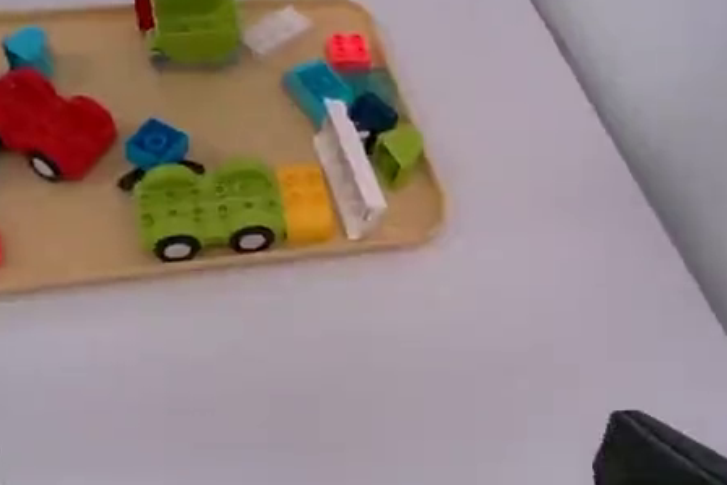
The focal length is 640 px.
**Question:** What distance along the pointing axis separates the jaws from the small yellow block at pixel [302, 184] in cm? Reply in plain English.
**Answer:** Measured along the approach axis, the fingertips are short of the small yellow block at pixel [302, 184] by 33.4 cm.

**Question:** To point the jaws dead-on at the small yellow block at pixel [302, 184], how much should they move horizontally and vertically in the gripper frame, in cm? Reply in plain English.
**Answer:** The in-plane displacement from the gripper axis to the small yellow block at pixel [302, 184] amounts to 0.2 cm to the right and 9.9 cm down.

